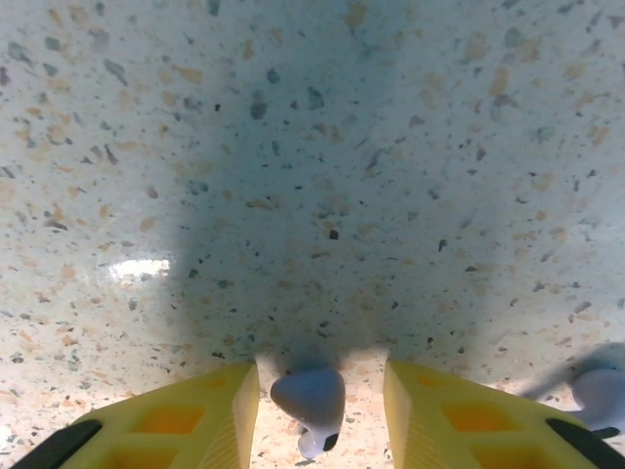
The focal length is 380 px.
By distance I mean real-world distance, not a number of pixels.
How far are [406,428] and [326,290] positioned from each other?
0.031 m

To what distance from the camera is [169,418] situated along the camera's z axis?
7.2 centimetres

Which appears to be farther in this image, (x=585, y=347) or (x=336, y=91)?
(x=585, y=347)

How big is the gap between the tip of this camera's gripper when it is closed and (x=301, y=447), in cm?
2.1

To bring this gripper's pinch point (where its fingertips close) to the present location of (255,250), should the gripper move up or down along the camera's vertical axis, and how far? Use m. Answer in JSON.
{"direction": "up", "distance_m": 0.032}

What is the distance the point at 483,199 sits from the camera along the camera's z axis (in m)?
0.073

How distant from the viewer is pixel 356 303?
8.3 cm

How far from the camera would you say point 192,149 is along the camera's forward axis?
0.068 meters

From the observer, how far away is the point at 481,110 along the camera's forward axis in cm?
6.5

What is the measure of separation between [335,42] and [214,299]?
5.5cm

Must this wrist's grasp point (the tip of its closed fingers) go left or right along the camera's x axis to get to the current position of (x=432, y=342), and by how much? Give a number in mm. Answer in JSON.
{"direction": "right", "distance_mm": 26}

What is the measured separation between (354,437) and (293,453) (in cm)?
1.8

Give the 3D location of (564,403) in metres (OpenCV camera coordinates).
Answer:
(0.065, 0.043, 0.098)

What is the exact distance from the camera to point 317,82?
0.063 meters

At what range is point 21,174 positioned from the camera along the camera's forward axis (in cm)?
6.9

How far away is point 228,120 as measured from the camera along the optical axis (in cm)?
6.6

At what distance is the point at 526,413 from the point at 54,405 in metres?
0.108

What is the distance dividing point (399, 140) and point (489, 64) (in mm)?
18

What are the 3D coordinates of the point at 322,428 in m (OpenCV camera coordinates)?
(0.002, 0.042, 0.085)

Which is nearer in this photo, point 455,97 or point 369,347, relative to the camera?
point 455,97

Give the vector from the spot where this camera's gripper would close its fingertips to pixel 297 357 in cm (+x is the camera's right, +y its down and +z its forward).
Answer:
(-0.5, -0.7, -0.3)

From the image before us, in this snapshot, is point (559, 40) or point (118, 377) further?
point (118, 377)

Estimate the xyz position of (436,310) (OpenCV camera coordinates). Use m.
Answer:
(0.027, 0.016, 0.084)

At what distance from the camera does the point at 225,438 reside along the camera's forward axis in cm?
6.6
